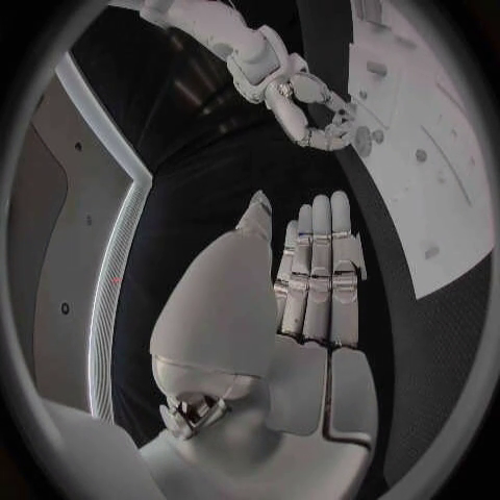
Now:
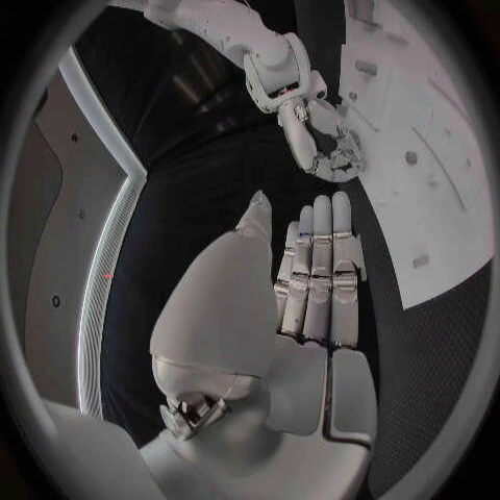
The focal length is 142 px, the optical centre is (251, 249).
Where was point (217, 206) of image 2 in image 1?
[224, 207]
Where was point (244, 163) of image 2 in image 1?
[249, 162]
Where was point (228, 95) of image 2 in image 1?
[229, 96]
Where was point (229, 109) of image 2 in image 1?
[232, 110]
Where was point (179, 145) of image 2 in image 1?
[184, 148]
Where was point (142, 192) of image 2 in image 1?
[148, 196]
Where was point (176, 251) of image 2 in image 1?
[185, 253]
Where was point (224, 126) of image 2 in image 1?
[227, 127]
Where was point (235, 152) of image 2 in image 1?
[240, 152]
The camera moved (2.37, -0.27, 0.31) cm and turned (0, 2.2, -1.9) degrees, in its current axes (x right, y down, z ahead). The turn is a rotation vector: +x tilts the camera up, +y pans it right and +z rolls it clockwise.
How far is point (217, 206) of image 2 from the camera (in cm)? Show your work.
Match in image 1: (224, 207)
Lens distortion: too large to triangulate
Depth ~ 100.3 cm
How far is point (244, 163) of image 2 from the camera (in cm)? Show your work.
Match in image 1: (249, 162)
Lens distortion: too large to triangulate
Depth ~ 112.3 cm
